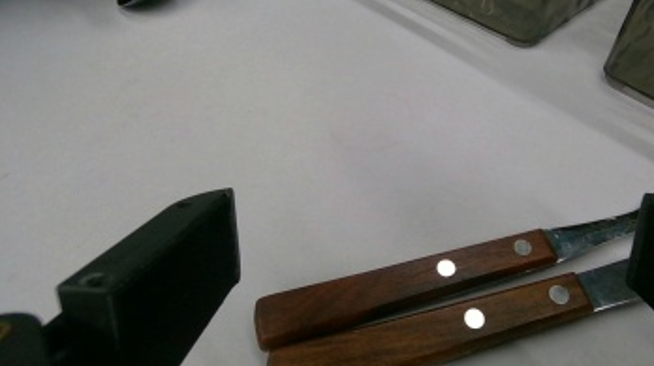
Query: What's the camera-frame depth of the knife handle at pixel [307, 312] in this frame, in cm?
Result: Somewhere near 12.2 cm.
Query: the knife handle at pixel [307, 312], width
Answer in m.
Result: Approximately 0.013 m.
